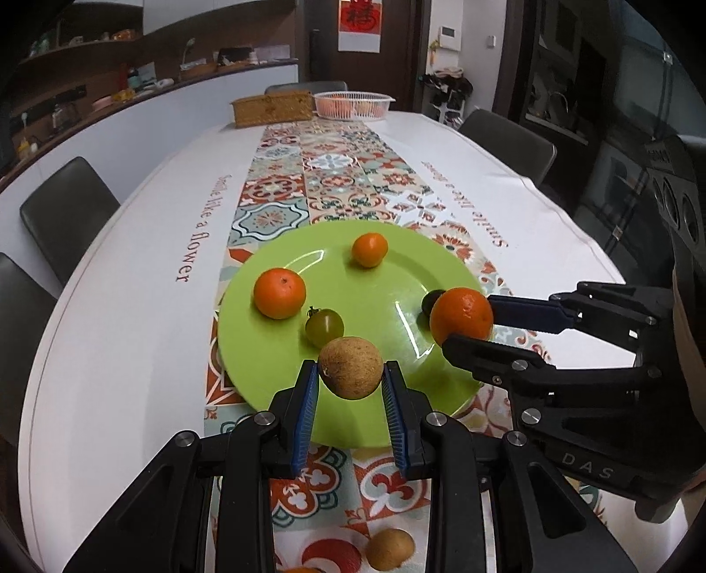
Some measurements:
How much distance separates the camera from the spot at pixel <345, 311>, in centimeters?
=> It's about 22.3 centimeters away.
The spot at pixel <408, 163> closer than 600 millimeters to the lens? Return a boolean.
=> True
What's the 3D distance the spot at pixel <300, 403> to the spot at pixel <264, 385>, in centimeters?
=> Close to 9.1 centimeters.
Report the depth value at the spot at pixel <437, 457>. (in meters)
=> Estimated at 0.064 meters.
